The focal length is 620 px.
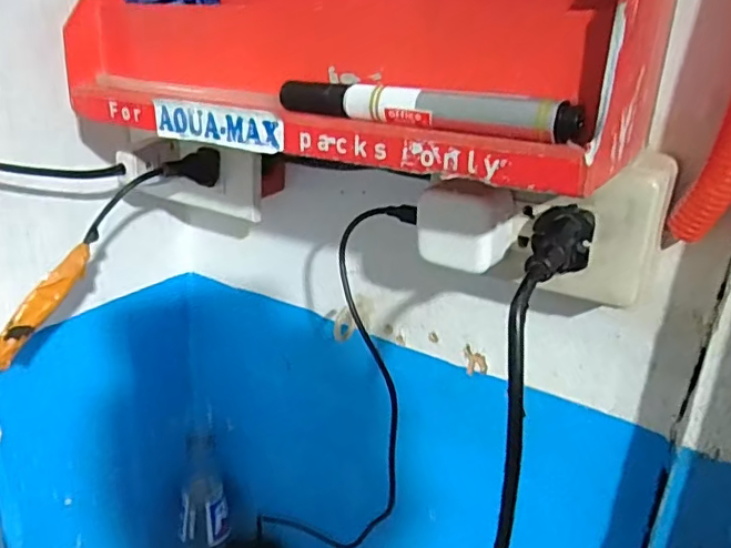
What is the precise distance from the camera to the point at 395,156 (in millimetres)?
266

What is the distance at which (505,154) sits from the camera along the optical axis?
24.1cm

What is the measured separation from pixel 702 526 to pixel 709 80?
241mm

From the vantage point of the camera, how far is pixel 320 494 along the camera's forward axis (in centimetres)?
55.5

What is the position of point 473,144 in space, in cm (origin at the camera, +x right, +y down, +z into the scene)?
(4.2, -5.1, 24.7)

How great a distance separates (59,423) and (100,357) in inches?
2.32

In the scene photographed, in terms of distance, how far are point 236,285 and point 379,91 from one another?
29.7cm

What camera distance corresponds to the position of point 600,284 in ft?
1.070

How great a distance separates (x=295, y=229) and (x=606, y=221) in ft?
0.803

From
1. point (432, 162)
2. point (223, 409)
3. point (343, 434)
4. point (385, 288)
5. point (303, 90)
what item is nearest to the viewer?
point (432, 162)

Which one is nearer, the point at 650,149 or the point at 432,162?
the point at 432,162

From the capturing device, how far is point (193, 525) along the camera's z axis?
1.923 feet

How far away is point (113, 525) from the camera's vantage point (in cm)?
56.4

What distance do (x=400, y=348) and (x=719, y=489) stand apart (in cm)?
21.3

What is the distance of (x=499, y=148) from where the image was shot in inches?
9.50

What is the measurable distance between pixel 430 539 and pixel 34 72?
45.2 cm

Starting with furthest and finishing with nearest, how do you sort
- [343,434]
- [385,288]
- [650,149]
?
[343,434] > [385,288] > [650,149]

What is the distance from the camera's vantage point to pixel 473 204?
318 mm

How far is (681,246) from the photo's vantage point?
0.337m

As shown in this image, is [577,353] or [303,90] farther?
[577,353]

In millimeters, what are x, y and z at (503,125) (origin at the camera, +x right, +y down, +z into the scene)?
(54, -59, 247)

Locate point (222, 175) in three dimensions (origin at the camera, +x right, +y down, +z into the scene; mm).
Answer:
(-101, -70, 435)

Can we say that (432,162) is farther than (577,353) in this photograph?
No
